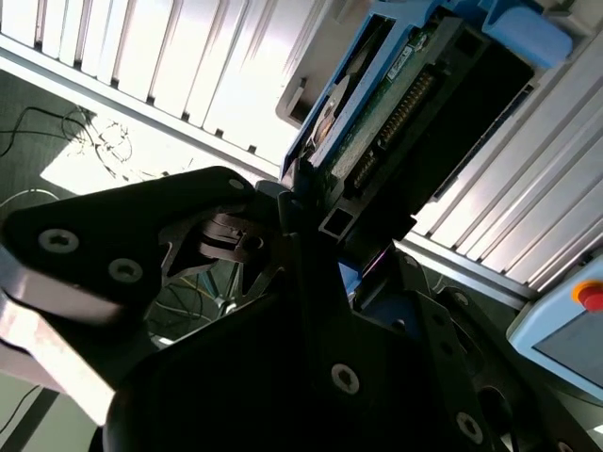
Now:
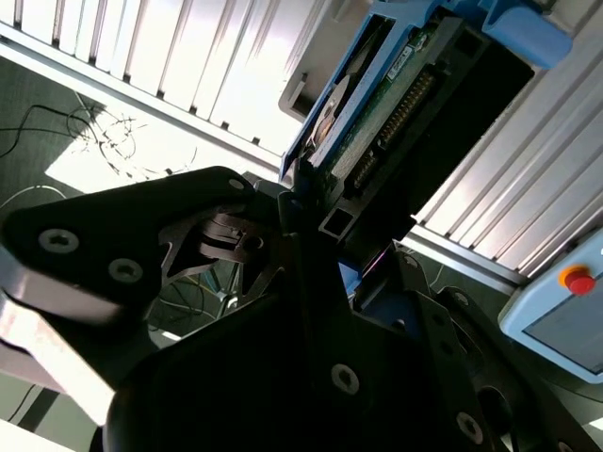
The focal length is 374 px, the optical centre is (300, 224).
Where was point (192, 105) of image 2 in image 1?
[184, 112]
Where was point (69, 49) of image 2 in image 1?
[52, 52]
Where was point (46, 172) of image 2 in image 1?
[41, 175]
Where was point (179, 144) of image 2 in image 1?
[176, 147]
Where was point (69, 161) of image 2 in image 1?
[64, 164]
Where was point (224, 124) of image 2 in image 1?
[218, 132]
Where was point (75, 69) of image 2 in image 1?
[60, 73]
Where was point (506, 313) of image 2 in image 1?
[515, 328]
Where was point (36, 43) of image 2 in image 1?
[17, 46]
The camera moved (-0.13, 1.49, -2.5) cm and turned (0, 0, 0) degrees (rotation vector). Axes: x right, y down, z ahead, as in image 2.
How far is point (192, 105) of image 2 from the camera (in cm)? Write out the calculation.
Match in image 1: (184, 112)
Lens distortion: small
Corrected for the turn = (184, 112) rotated by (0, 0, 0) degrees = (184, 112)
Shift in x = 184 - 192 = -8 px, too small to triangulate
Estimated depth: about 43.4 cm
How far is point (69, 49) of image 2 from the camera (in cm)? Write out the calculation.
Match in image 1: (52, 52)
Lens distortion: small
Corrected for the turn = (52, 52) rotated by (0, 0, 0) degrees = (52, 52)
Shift in x = 52 - 69 = -17 px
Pixels from centre = 52 - 300 = -248 px
Depth = (focal length * move right - pixels from centre * move ahead) / shift = (374 * (-0.13) - (-248) * (-2.5)) / (-17) = (-48.62 - 620) / (-17) = -668.62 / (-17) = 39.3 cm
